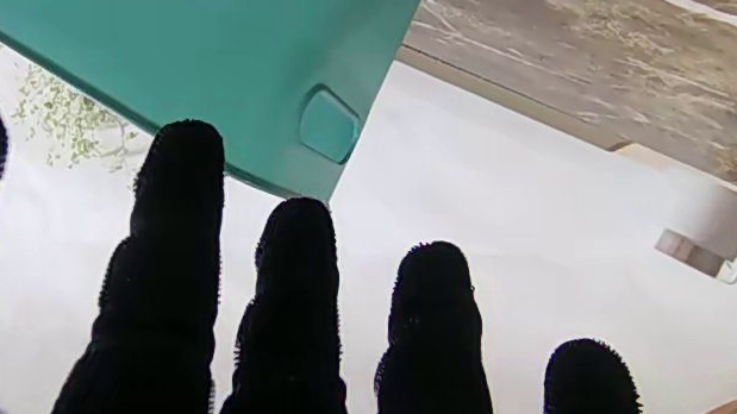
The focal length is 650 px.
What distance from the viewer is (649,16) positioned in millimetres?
310

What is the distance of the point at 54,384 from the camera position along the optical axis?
2.271 ft

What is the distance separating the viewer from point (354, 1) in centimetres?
28.8

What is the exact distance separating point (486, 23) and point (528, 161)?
0.750 feet

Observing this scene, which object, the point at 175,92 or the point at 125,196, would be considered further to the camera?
the point at 125,196

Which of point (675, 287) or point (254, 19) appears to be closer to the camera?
point (254, 19)

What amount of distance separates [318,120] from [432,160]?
34.3 cm

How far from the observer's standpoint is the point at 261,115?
269 mm

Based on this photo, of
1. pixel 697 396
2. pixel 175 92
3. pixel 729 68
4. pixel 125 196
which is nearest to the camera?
pixel 175 92

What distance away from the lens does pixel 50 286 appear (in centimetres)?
70.6

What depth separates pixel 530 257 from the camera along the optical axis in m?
0.610

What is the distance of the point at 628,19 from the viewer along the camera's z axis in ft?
1.058

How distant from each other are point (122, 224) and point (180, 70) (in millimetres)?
492

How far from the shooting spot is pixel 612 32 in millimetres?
344

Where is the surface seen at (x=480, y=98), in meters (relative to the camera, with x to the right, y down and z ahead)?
(0.101, -0.103, 0.630)

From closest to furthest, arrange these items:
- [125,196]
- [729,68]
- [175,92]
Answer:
1. [175,92]
2. [729,68]
3. [125,196]

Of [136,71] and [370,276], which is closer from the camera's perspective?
[136,71]

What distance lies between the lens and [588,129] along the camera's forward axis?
54.7 centimetres

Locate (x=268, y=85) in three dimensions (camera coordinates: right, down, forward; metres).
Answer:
(-0.042, -0.051, 0.268)

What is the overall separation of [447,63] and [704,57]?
244 mm

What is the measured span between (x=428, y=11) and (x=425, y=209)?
0.766ft

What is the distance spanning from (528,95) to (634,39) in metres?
0.182

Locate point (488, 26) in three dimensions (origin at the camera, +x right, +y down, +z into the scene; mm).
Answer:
(72, -112, 416)
